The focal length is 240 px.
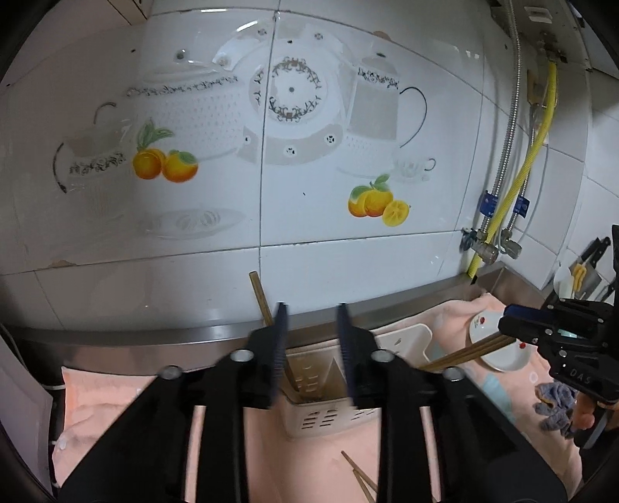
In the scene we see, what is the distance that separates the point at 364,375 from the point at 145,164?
0.742ft

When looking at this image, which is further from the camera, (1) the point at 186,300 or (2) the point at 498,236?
(2) the point at 498,236

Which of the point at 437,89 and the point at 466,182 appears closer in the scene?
the point at 437,89

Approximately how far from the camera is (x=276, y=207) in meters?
0.24

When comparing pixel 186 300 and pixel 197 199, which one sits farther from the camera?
pixel 186 300

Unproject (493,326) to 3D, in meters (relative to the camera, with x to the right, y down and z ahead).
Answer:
(0.438, 0.183, 0.428)

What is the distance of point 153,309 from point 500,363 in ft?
2.03

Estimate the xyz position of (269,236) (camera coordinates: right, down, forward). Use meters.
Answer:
(-0.045, -0.014, 0.250)

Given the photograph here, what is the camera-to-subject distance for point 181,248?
0.717ft

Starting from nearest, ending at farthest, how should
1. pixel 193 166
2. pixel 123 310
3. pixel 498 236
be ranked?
1. pixel 193 166
2. pixel 123 310
3. pixel 498 236

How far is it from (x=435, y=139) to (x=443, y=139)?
0.02 m

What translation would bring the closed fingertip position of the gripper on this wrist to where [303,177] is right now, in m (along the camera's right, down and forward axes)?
(-0.008, -0.107, 0.100)

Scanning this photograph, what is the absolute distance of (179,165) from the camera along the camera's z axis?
0.592 ft

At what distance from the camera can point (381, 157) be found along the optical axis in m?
0.25

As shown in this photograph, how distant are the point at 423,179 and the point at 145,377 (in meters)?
0.48

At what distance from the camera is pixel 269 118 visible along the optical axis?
190mm

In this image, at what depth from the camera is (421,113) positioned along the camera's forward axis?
0.23 metres

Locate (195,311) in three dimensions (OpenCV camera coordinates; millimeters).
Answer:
(-143, 75, 261)

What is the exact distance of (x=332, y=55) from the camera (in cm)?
17.3

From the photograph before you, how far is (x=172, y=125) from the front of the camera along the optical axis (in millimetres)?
160

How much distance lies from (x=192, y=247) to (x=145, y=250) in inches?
2.09

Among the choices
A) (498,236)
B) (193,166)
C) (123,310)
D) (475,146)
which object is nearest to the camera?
(193,166)

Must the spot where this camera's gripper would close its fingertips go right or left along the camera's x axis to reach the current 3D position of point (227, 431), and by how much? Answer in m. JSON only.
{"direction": "left", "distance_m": 0.020}

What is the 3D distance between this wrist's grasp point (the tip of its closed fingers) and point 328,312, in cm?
20.8

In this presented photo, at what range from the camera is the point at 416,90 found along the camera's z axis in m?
0.22

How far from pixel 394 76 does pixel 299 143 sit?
138mm

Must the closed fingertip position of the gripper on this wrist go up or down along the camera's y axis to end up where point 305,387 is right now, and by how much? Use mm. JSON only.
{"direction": "down", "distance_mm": 132}
